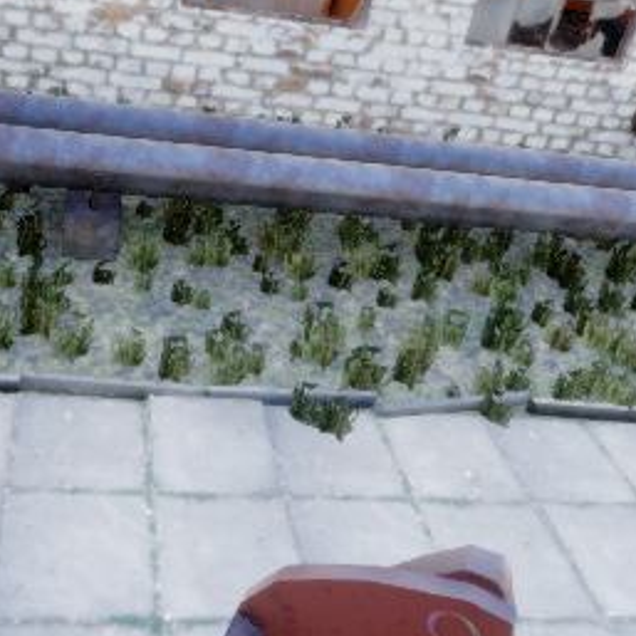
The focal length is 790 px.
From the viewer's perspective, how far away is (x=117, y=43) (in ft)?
36.2

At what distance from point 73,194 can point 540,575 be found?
218 inches

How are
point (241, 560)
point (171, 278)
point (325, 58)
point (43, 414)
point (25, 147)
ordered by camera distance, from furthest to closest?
point (325, 58), point (171, 278), point (25, 147), point (43, 414), point (241, 560)

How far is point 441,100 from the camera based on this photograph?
12.9 metres

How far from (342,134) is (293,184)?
1460 mm

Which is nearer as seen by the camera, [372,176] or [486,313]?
[372,176]

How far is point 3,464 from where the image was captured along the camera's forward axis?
5.61 metres

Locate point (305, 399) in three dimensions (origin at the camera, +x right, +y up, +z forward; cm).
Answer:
(-15, -62, 668)

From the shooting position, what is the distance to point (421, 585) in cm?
156

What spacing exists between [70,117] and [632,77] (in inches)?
379

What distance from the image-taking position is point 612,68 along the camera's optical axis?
1327 cm

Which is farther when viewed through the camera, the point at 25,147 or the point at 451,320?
the point at 451,320

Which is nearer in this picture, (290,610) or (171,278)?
(290,610)

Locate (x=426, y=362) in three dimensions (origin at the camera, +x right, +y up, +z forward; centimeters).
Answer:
(96, -36, 777)

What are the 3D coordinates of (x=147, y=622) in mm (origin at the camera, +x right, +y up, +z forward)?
(-1058, -1785, 4945)

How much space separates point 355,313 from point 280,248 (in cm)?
113

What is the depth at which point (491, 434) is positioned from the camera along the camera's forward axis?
7307 mm

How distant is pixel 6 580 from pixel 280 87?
8.97 meters

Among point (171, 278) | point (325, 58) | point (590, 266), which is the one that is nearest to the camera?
point (171, 278)

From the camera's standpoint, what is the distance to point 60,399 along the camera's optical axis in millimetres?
6284

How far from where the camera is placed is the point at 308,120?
41.0 feet

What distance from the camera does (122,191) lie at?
7.76 metres

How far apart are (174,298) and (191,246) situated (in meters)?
1.23
